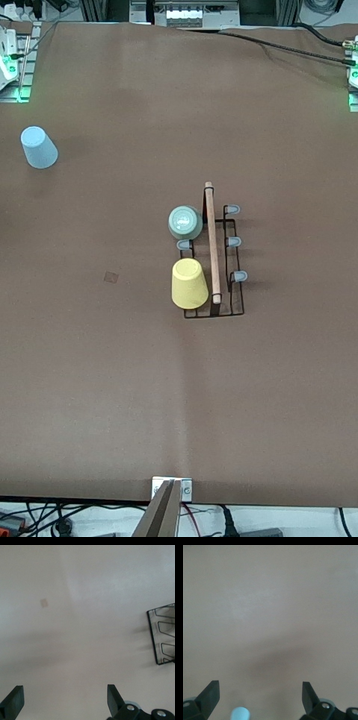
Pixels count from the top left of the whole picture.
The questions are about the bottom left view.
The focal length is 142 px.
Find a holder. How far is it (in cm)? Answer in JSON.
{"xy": [166, 636], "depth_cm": 55.9}
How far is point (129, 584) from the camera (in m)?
0.520
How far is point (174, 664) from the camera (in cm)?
58.0
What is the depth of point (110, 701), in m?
0.134
